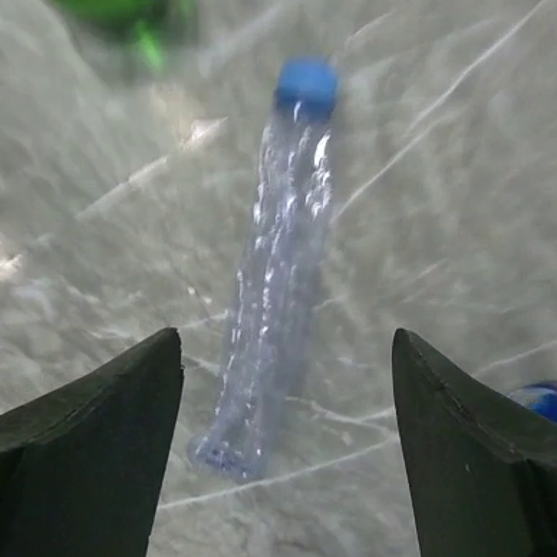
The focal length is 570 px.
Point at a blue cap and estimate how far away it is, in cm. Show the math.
Pixel: (309, 82)
Edge pixels: (281, 75), (337, 93)
Size in the image = √((337 - 281)² + (93 - 75)²) = 59 px
Real size ≈ 3.1 cm
Depth = focal length × real size / size in the image = 570 × 3.1 / 59 = 29.9 cm
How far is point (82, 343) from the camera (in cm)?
32.1
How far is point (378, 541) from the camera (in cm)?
36.2
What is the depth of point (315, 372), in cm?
34.3
